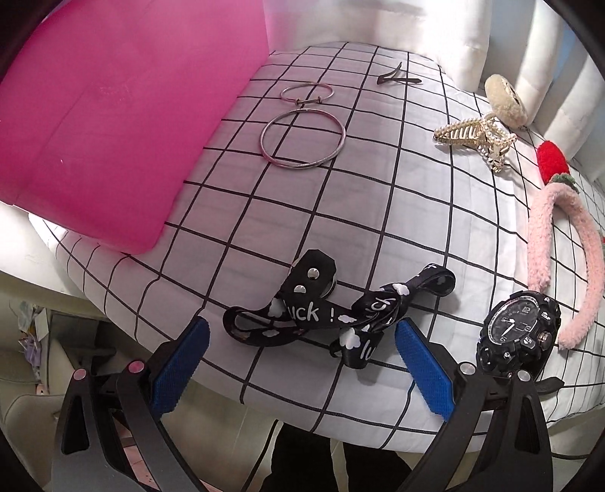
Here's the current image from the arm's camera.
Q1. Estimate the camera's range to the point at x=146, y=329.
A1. 5.3 inches, roughly.

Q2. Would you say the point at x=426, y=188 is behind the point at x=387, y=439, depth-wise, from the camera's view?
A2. yes

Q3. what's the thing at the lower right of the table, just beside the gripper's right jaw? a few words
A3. a black wristwatch

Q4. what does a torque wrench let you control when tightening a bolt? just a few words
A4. how much torque is applied

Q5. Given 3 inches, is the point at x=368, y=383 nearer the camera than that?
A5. no

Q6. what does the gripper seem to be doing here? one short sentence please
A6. it seems to be reaching for the black and white printed strap on the table.

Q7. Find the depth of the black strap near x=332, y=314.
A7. 4.4 inches or so.

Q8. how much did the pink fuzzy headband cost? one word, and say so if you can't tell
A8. unknown

